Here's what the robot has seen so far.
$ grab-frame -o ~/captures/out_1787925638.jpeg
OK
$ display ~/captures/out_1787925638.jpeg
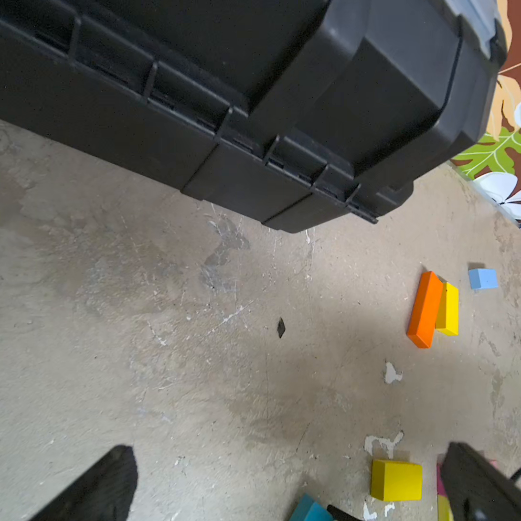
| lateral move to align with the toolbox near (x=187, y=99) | 4.6 centimetres left |
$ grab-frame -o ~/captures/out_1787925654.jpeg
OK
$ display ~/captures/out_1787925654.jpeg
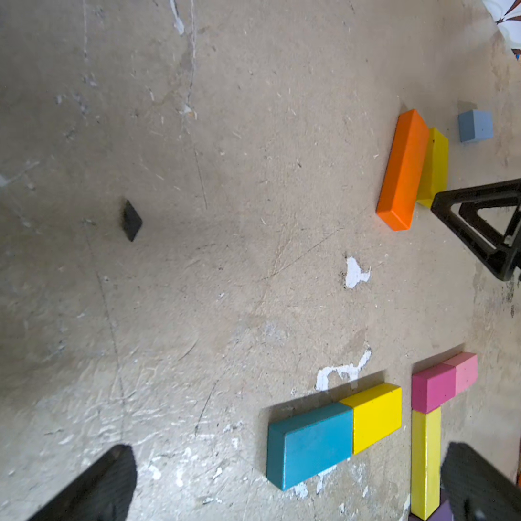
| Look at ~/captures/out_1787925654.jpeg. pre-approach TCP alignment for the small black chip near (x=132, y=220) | 6.6 centimetres left, 5.0 centimetres up |
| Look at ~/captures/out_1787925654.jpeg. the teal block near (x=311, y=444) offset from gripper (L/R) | 0.9 centimetres right |
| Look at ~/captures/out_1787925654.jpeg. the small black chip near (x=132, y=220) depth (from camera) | 13.1 centimetres |
